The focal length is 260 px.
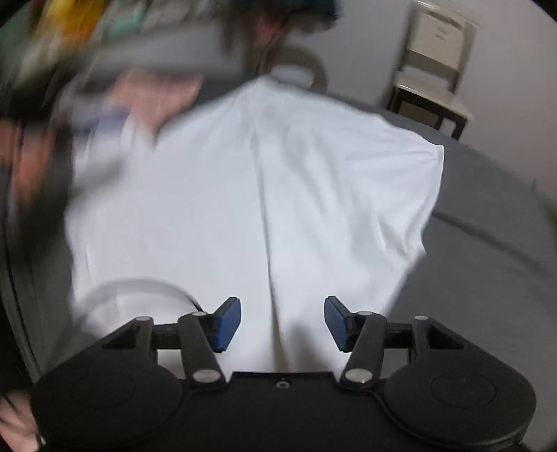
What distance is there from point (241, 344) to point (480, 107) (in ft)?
5.877

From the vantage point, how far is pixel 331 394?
5.4 cm

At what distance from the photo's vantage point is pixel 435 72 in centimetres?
107.0

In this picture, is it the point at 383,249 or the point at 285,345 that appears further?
the point at 383,249

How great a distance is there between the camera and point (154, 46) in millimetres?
769

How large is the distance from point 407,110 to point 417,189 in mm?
1185

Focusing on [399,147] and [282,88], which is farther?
[282,88]

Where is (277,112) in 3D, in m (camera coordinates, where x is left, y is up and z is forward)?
(0.010, 0.224, 0.412)

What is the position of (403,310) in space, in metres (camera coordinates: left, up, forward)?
(-0.112, -0.064, 0.219)

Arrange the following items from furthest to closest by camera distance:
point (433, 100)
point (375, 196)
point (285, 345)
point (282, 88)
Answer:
point (433, 100) > point (282, 88) > point (375, 196) > point (285, 345)

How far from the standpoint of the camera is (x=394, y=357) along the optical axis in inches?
7.39

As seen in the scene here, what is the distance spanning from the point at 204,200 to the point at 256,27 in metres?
1.318

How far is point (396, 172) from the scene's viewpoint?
1.116ft

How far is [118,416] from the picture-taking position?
41mm

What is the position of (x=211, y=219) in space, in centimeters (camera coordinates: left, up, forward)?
(7.3, 2.3, 26.1)

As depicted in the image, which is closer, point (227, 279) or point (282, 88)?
point (227, 279)

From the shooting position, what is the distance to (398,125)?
0.449m

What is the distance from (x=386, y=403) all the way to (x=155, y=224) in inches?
10.52

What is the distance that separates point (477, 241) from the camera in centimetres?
28.1

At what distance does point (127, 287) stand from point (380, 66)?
1673mm

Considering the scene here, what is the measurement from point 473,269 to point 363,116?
343mm

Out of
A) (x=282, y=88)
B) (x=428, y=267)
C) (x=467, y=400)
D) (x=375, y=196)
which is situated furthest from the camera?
(x=282, y=88)

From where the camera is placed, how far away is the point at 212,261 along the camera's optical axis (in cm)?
23.4
